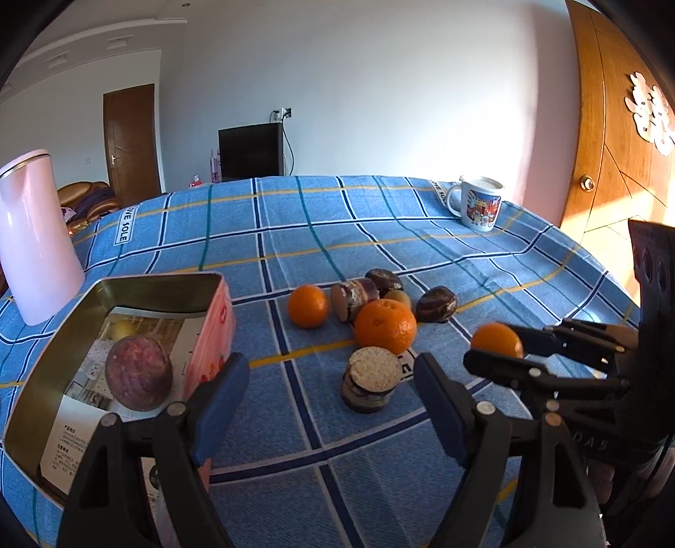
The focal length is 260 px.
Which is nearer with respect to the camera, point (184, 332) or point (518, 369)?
point (518, 369)

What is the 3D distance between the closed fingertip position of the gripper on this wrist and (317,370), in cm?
4.8

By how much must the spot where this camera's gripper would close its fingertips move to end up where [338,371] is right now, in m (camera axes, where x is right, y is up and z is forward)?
(0.006, -0.023, 0.043)

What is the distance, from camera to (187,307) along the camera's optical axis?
0.207 metres

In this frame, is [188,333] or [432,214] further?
[432,214]

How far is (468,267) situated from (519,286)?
0.265 feet

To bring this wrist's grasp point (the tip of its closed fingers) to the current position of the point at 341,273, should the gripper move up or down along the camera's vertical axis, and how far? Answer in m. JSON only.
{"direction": "up", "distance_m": 0.051}

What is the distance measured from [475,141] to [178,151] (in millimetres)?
3416

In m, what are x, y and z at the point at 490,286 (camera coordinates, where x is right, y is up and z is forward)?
(0.190, 0.002, 0.266)

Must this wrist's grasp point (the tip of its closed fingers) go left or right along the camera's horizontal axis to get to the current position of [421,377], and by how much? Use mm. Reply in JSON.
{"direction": "right", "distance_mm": 39}

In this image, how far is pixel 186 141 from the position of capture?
2.412m

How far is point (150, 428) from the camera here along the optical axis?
61mm

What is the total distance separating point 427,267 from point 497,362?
7.74 inches

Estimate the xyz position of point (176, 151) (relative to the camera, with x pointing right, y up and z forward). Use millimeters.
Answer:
(-2105, 1870, 2694)

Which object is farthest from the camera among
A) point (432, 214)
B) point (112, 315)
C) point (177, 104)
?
point (177, 104)

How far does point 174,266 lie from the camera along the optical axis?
0.283m

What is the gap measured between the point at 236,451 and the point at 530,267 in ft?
1.484

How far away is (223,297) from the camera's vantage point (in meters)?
0.178

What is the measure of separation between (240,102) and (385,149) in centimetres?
139.0

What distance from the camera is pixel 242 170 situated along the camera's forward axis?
1.713 meters

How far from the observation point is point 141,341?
127 mm

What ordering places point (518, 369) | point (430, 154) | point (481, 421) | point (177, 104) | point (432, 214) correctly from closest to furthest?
1. point (481, 421)
2. point (518, 369)
3. point (432, 214)
4. point (430, 154)
5. point (177, 104)

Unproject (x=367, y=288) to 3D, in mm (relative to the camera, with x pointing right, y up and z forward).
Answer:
(30, 0, 209)

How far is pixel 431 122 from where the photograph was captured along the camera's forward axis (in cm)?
97.8

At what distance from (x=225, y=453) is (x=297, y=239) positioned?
0.933ft

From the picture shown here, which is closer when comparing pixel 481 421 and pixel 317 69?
pixel 481 421

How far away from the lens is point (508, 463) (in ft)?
0.348
